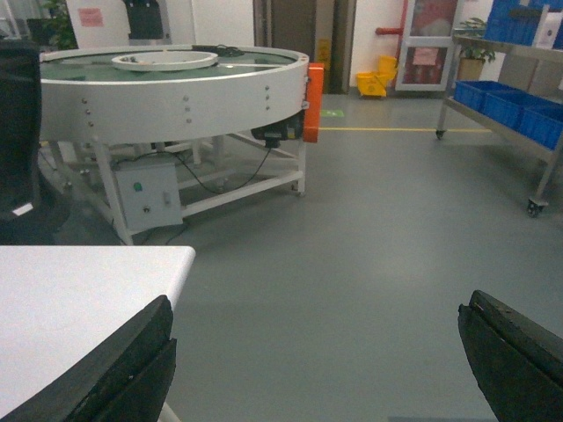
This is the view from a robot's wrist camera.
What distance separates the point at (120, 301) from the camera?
The z-distance from the camera to the point at (120, 301) is 45.7 centimeters.
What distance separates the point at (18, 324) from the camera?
The z-distance from the camera to the point at (18, 324) is 42.5 centimeters.
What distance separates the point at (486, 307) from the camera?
The z-distance from the camera to the point at (486, 307) is 9.2 centimeters.
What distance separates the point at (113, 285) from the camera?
The z-distance from the camera to the point at (113, 285) is 48.2 centimeters.
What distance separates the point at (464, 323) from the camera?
The z-distance from the camera to the point at (464, 323) is 10.6 centimeters.
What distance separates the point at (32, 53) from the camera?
The z-distance from the camera to the point at (32, 53) is 105.4 centimeters.
